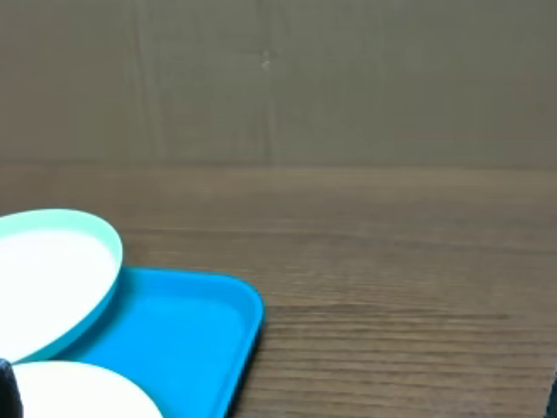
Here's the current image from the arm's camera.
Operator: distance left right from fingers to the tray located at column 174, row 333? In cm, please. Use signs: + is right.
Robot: -7.7
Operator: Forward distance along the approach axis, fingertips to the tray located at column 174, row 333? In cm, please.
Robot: 23.9
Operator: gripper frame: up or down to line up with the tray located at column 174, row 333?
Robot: down
